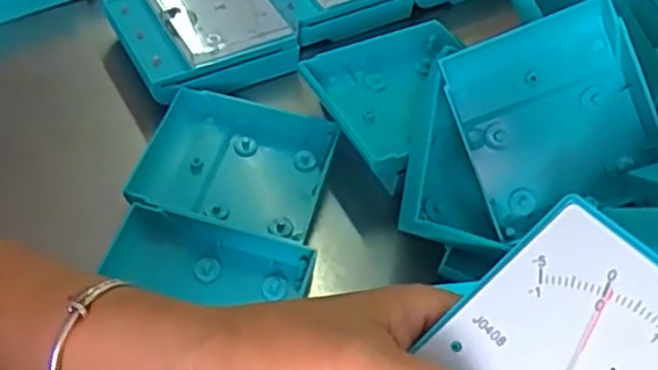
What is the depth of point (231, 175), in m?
0.441
